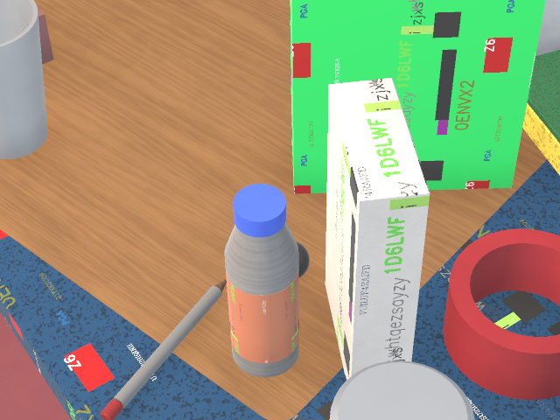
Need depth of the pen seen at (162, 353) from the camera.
29.4 inches
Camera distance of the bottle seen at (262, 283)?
26.6 inches
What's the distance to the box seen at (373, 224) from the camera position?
24.2 inches
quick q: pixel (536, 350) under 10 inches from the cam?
No
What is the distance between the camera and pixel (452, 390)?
23.7 inches
